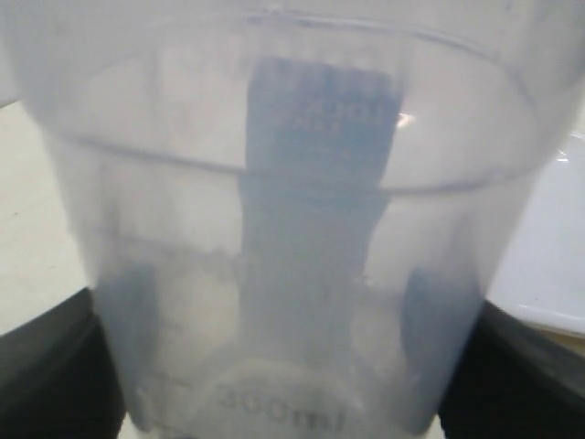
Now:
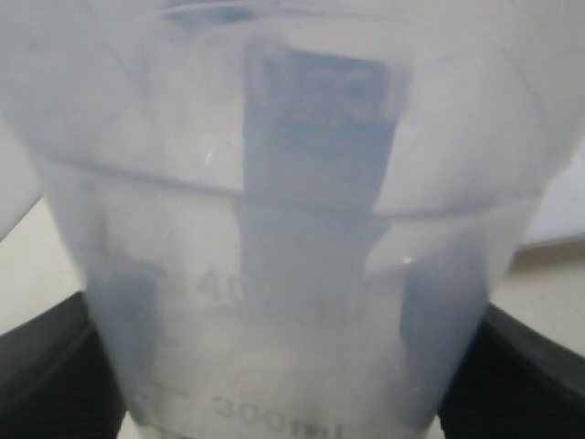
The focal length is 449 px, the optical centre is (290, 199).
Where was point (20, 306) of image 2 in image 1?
[17, 178]
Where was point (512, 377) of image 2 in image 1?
on the gripper
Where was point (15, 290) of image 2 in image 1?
[16, 160]
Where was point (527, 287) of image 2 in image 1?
hidden
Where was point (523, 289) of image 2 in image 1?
hidden
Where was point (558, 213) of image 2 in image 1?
[583, 315]
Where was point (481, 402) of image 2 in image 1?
on the gripper
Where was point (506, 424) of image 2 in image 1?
on the gripper
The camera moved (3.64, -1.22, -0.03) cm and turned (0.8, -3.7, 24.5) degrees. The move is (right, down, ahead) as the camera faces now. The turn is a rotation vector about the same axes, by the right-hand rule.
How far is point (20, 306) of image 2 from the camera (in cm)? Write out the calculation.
Match in image 1: (17, 178)
Lens distortion: small
Without the rotation = (17, 178) rotated by (-0.8, 3.7, -24.5) degrees = (71, 290)
Shift in x = 71 − 20 = 51 px
Pixels from centre = 71 − 290 = -219 px
Depth = (focal length × move right − pixels from centre × move ahead) / shift = (449 × 3.64 − (-219) × (-0.03)) / 51 = (1634.36 − 6.57) / 51 = 1627.79 / 51 = 31.9 cm
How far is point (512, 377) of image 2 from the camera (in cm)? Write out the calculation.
Match in image 1: it moves with the camera, so can't triangulate
Depth ≈ 7.9 cm
